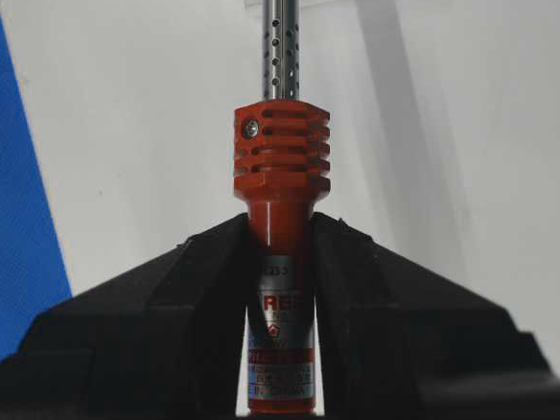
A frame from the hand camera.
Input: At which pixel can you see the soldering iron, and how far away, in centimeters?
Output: (280, 164), 14.7 cm
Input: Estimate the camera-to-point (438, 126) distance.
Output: 22.1 cm
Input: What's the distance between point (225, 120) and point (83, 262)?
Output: 7.4 cm
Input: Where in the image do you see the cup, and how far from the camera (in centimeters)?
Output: cup not found
